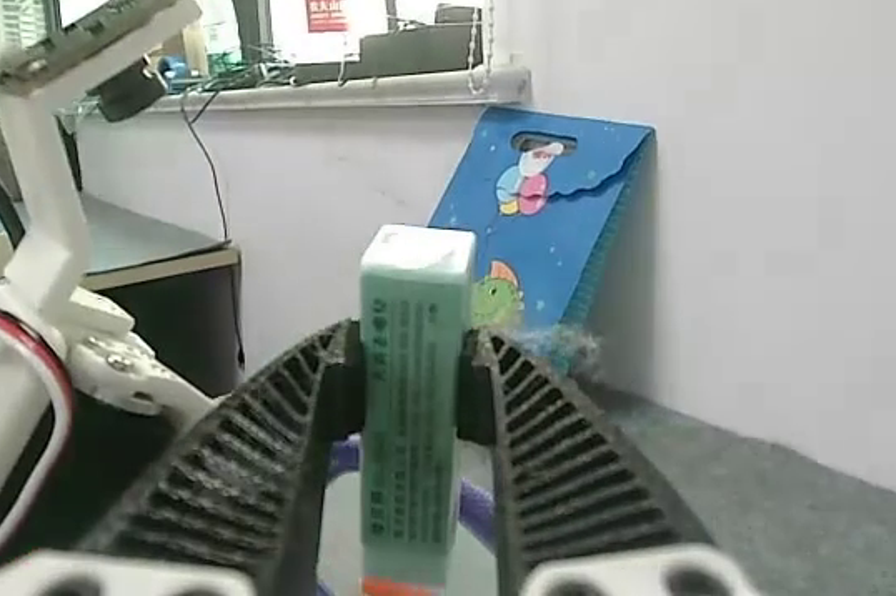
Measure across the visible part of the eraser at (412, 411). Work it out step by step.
True size: about 1.5 cm
Endpoints: (364, 408), (454, 414)
Size in pixels = sqrt((454 - 364)^2 + (414 - 408)^2) = 90 px
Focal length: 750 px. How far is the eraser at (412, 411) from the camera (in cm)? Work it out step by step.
Distance from the camera = focal length * true size / size in pixels = 750 * 1.5 / 90 = 12.5 cm
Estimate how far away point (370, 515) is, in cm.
13.1
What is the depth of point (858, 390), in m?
0.477
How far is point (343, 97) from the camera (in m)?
0.835
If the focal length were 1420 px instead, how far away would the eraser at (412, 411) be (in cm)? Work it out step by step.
Distance from the camera = focal length * true size / size in pixels = 1420 * 1.5 / 90 = 23.7 cm
